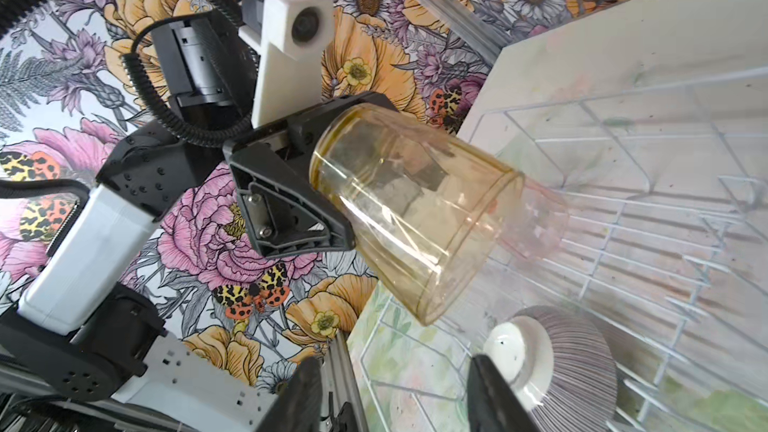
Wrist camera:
Q1. Is the dish rack at (x=736, y=183) beyond where the jaws end up after a 8.5 cm advance along their pointing direction?
A1. yes

Q2. left or right of the gripper, the ribbed bowl at (x=576, y=408)?
A2. right

Q3. Tool tip moves 4.2 cm along its heading. Still short of the ribbed bowl at (x=576, y=408) afterwards?
A3. yes

Q4. Is it an upward or downward move in the gripper's image to point at the ribbed bowl at (x=576, y=408)?
A4. down

Q5. how far is the dish rack at (x=736, y=183) off the gripper centerline, left or right (cm)? No need to be exact.
A5. right 27 cm

